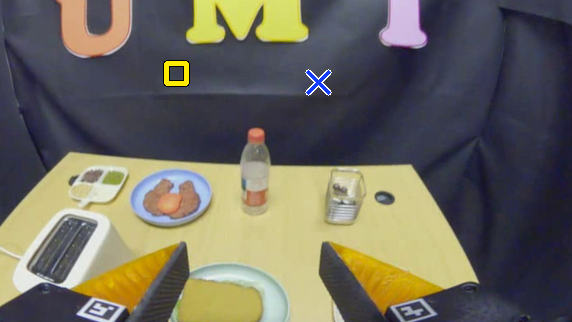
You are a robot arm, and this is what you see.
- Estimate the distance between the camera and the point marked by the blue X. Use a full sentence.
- The camera is separated from the point marked by the blue X by 777 millimeters.
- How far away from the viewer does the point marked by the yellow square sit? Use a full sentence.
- From the lens, the point marked by the yellow square is about 720 millimeters away.
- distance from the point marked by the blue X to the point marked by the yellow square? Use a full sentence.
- The actual distance between the point marked by the blue X and the point marked by the yellow square is close to 431 millimeters.
